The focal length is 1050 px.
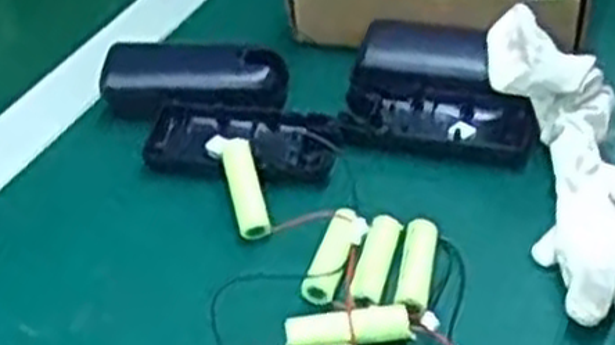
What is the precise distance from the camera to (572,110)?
0.499 m

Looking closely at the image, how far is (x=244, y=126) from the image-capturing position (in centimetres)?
54.9

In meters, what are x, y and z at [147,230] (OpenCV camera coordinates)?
(-0.076, 0.028, 0.498)

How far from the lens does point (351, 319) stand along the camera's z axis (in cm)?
43.4

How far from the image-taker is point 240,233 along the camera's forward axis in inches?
19.30

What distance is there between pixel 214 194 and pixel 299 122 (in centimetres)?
6.8

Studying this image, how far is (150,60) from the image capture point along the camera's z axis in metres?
0.577

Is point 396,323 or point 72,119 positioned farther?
point 72,119

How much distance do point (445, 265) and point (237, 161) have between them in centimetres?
11.5

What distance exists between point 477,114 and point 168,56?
17.1 cm

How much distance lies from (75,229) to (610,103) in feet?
0.867

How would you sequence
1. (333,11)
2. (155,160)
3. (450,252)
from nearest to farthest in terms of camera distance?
1. (450,252)
2. (155,160)
3. (333,11)

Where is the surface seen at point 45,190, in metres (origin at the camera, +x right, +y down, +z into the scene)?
(-0.130, 0.009, 0.518)

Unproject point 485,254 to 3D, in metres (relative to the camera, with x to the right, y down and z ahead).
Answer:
(0.080, 0.037, 0.474)

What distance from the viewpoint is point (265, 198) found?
0.508m

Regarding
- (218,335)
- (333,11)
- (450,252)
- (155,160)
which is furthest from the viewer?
(333,11)

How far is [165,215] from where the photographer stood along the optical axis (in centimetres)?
50.4

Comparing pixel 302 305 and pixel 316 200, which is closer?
pixel 302 305

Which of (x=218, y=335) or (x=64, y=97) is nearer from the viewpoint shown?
(x=218, y=335)

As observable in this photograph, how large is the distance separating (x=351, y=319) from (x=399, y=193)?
0.090 m

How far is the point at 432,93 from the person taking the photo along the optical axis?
55.2 centimetres

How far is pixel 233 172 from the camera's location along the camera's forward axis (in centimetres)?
51.0

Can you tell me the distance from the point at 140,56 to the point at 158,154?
8.0cm
